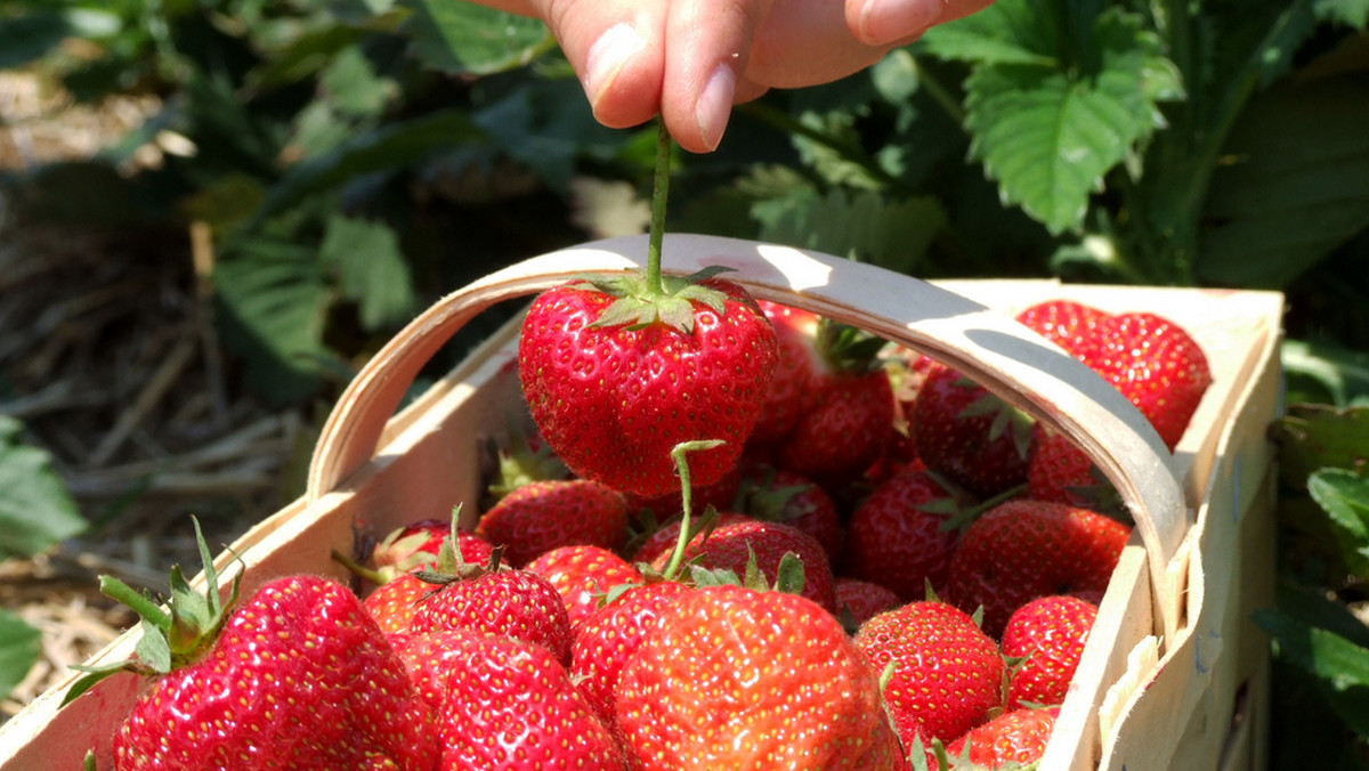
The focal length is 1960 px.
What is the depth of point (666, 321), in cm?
31.1
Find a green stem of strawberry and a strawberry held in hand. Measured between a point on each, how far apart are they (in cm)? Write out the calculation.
Green stem of strawberry: pixel (658, 211), depth ~ 30.6 cm
Strawberry held in hand: pixel (646, 367), depth ~ 31.0 cm
Difference in the image plane ~ 2.4 cm
Depth difference = 31.0 - 30.6 = 0.4 cm
Distance = sqrt(difference in the image plane**2 + depth difference**2) = sqrt(2.4**2 + 0.4**2) = 2.4 cm
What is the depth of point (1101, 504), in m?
0.37
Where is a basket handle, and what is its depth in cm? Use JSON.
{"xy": [848, 302], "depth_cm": 31.9}
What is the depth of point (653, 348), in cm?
31.1
